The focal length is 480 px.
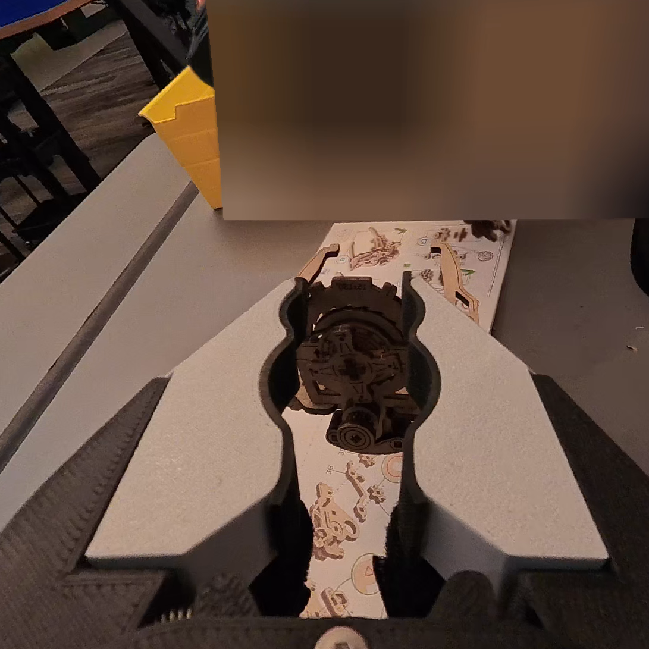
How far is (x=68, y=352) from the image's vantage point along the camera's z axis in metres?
0.378

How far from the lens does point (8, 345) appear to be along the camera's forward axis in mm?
413

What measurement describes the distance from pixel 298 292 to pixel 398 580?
5.06 inches

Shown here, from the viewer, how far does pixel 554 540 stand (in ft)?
0.206

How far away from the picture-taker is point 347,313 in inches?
5.57

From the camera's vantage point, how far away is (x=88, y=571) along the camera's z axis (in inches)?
2.56

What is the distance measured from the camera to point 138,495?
0.243 ft

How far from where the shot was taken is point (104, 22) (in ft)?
7.364

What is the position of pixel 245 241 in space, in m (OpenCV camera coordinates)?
(-0.063, -0.071, 0.413)

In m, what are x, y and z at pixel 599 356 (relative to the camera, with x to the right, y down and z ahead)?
(0.137, 0.016, 0.226)

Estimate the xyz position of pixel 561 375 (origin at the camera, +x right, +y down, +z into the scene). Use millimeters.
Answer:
(117, 25, 225)

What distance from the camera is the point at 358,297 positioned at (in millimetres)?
142

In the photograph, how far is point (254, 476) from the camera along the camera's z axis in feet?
0.248
